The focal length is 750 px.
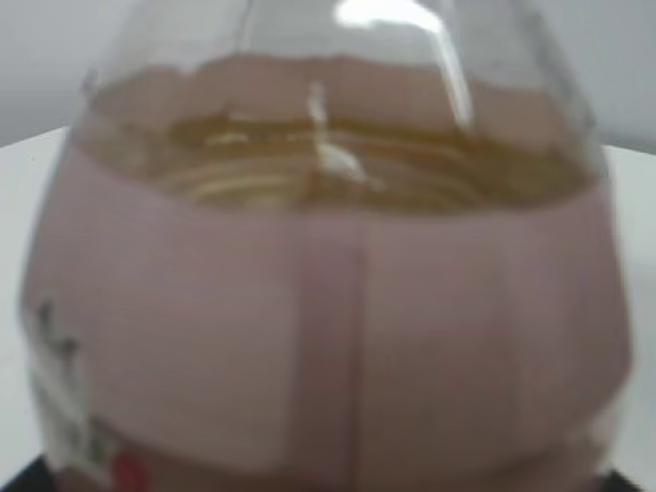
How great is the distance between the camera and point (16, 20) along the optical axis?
0.527 m

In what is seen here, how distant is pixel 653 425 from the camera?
28.1 cm

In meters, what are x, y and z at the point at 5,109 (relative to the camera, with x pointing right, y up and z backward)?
(-0.239, 0.101, -0.546)

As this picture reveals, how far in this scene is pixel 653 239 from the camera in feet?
1.346

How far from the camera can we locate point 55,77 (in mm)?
566

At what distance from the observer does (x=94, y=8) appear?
1.867 ft

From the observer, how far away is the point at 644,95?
532mm

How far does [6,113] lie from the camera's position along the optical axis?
1.796ft

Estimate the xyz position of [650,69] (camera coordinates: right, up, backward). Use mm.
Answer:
(219, 121, -523)

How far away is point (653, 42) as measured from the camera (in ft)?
1.684

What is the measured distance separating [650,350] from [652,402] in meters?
0.035

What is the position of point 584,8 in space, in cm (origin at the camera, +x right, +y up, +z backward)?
(17.8, 16.5, -52.7)

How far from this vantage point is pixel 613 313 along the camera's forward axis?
347 millimetres
